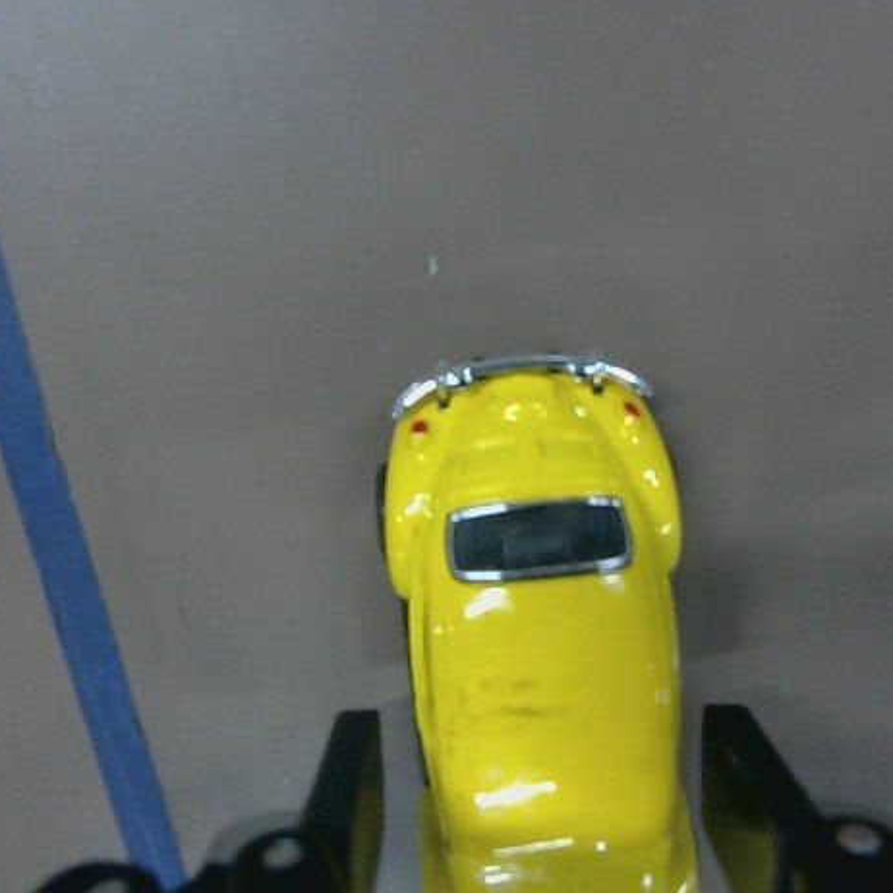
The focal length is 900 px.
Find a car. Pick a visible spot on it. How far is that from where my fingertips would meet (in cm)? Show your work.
Where the fingertips would meet: pixel (539, 752), depth: about 16.0 cm
Car: pixel (528, 495), depth: about 13.3 cm
Ahead = object depth - fingertip depth = 13.3 - 16.0 = -2.7 cm
Right of the fingertips: about -0.4 cm
Down from the fingertips: about -4.8 cm
Total distance = sqrt(ahead^2 + right^2 + down^2) = sqrt((-2.7)^2 + (-0.4)^2 + (-4.8)^2) = 5.5 cm
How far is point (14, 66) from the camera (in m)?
0.147
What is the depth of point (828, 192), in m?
0.153
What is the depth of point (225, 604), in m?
0.167
